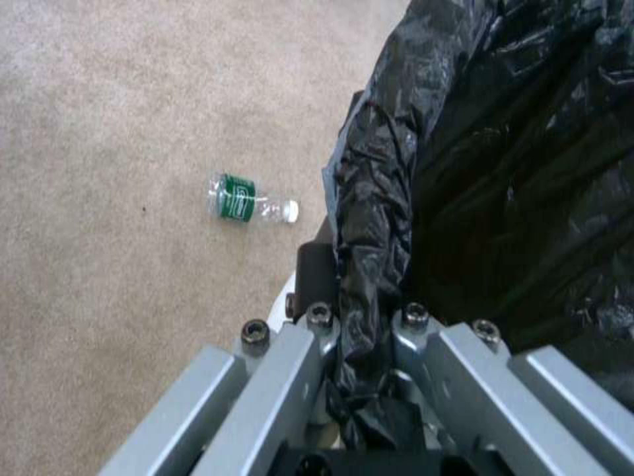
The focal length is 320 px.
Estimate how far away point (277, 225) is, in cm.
62.4
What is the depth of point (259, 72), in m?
0.815
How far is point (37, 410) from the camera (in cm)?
36.8
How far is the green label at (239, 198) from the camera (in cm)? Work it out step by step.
Physical size ≈ 5.0 cm
Edges: (224, 197), (254, 199)
Size in the image = √((254 - 224)² + (199 - 197)²) = 30 px
Depth = focal length · physical size / size in the image = 320 · 5.0 / 30 = 53.3 cm
